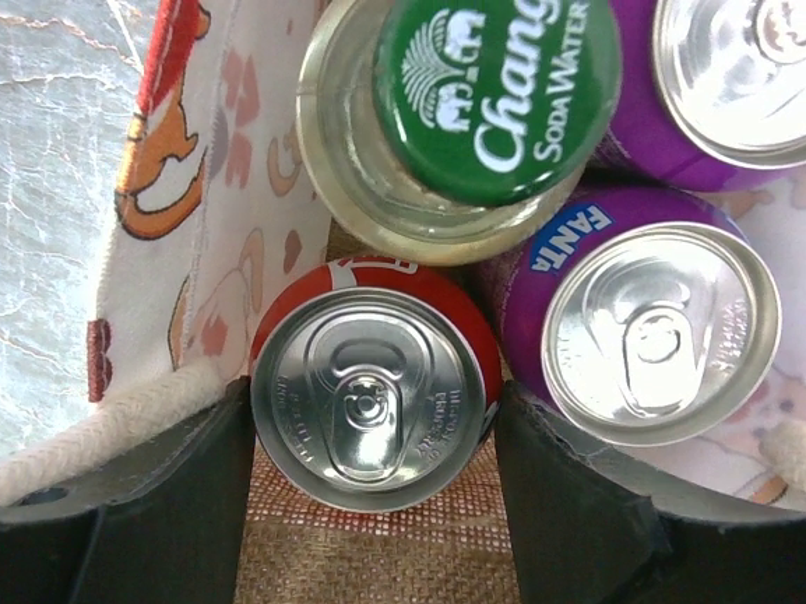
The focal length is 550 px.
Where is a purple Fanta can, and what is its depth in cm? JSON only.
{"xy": [637, 311], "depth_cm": 13.1}
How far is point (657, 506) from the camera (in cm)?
7.0
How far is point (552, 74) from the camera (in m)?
0.08
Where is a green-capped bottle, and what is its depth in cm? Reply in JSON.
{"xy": [454, 118], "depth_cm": 8.2}
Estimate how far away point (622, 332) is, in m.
0.13
